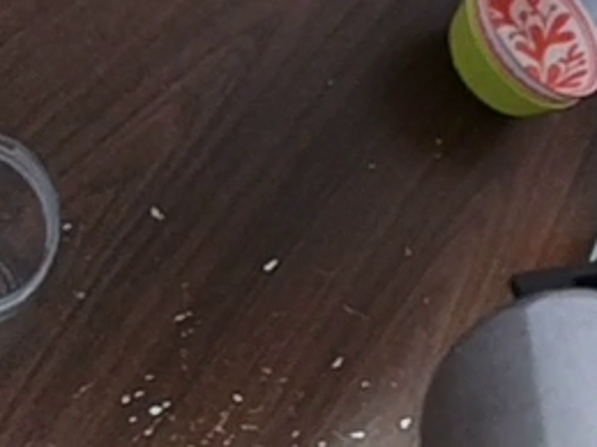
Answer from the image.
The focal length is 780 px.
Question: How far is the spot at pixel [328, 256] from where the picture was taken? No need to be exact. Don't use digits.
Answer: Four hundred forty-three millimetres.

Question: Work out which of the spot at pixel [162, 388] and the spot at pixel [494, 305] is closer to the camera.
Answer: The spot at pixel [162, 388].

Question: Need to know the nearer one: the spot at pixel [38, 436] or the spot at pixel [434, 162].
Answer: The spot at pixel [38, 436].

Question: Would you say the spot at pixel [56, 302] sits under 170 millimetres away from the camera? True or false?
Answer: False.

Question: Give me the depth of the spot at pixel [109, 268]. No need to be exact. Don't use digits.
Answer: Three hundred eighty-two millimetres.

